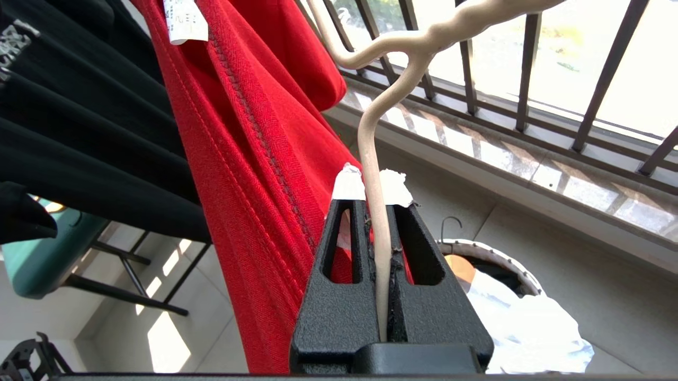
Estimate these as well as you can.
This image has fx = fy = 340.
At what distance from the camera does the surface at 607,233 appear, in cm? about 84.9cm
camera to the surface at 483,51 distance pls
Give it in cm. about 77.5cm
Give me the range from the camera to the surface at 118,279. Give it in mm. about 1711mm
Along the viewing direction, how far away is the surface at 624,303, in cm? about 88.7cm
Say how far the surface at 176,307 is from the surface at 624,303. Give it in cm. about 157.9cm
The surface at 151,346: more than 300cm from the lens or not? no
